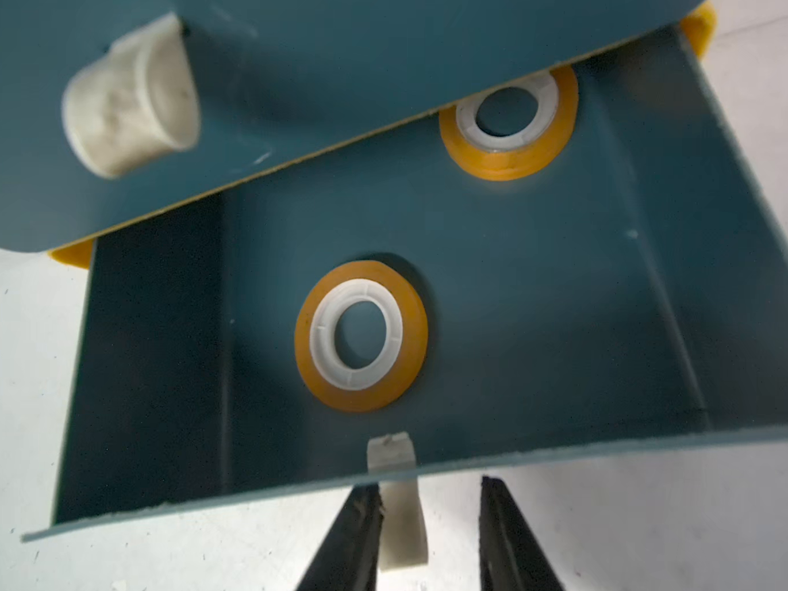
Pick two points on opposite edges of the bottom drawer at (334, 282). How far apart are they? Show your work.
Actual span ≈ 18.9 cm
Edges: (86, 312), (776, 229)
Apparent span = √((776 − 86)² + (312 − 229)²) = 695 px
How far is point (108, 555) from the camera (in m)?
0.172
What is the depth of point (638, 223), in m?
0.129
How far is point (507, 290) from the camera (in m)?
0.139
